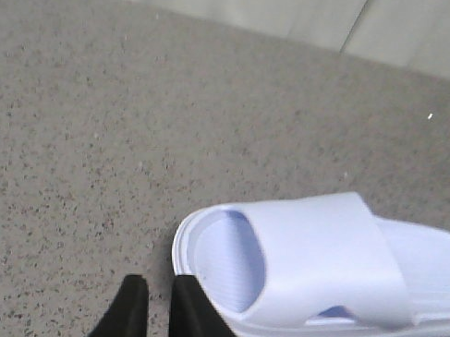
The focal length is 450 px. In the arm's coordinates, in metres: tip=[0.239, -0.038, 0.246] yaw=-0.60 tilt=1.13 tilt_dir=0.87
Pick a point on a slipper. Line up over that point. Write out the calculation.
Slipper: pixel (306, 272)
Going straight down, the gripper lands: below the image
Offset right in the image ≈ 0.109 m
Offset up in the image ≈ 0.084 m
Image right, in the arm's axes = (cos(yaw), sin(yaw)) = (cos(-0.60), sin(-0.60)) = (0.825, -0.565)
Image up, in the arm's axes = (-sin(yaw), cos(yaw)) = (0.565, 0.825)
Move = offset right × image right + offset up × image up = 0.109 × (0.825, -0.565) + 0.084 × (0.565, 0.825) = (0.137, 0.008) m
Goal = tip + move = (0.239, -0.038) + (0.137, 0.008) = (0.376, -0.030) m
Distance to move = √(0.137² + 0.008²) = 0.137 m
Lined up before the move (within 0.02 m)? 0.137 ≥ 0.02, so no
